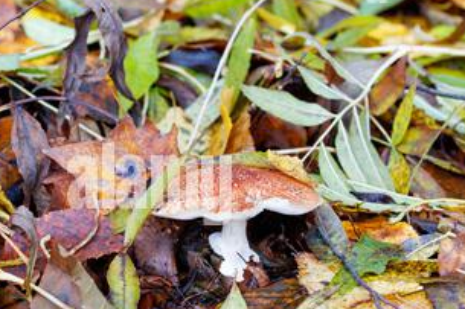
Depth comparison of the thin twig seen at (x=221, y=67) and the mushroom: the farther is the thin twig.
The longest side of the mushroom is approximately 7.8 cm.
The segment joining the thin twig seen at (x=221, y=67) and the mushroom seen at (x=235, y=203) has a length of 17.3 cm.
